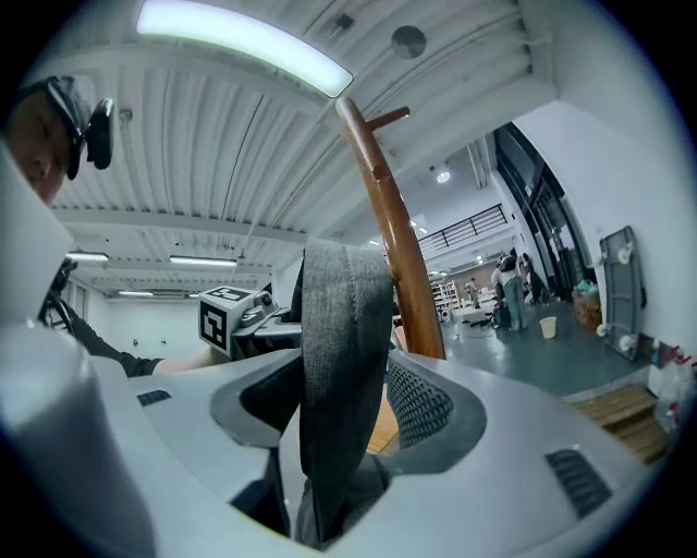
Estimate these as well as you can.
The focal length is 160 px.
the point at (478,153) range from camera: 11 feet
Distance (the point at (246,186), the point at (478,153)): 19 feet
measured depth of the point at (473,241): 16 feet
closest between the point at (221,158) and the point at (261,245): the point at (221,158)
